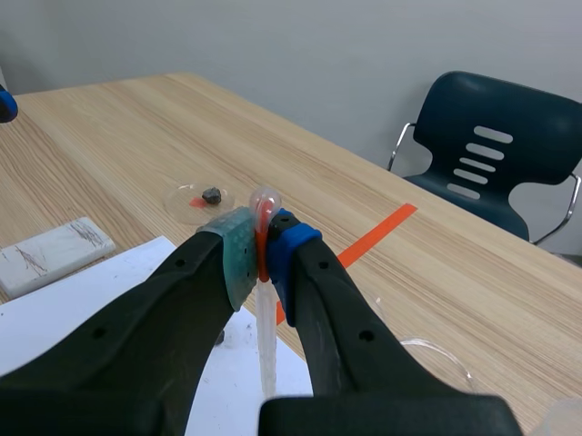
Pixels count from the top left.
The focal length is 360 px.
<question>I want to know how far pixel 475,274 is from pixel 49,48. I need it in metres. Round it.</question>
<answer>1.35 metres</answer>
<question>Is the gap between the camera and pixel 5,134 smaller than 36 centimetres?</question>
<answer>Nope</answer>
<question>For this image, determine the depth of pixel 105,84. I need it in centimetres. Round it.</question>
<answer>74 centimetres</answer>
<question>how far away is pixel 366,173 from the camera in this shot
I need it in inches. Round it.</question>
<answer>24 inches</answer>
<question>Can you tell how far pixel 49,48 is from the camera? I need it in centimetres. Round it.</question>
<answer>111 centimetres</answer>
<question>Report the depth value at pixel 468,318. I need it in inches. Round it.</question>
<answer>15 inches</answer>
